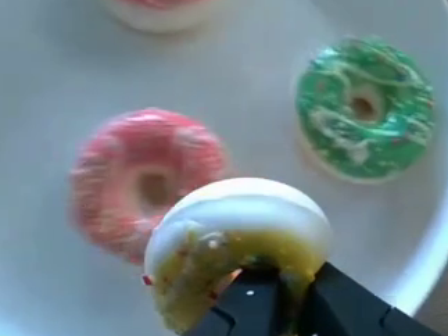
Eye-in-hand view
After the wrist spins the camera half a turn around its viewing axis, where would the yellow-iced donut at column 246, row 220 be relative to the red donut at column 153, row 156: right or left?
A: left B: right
A

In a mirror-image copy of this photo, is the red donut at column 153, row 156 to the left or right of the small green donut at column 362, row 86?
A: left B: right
B

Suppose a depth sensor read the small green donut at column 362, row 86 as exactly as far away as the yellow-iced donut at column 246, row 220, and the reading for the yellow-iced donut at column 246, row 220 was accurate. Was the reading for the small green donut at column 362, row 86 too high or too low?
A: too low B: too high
A

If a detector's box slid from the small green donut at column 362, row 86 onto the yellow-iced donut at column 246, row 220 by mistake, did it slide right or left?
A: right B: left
B

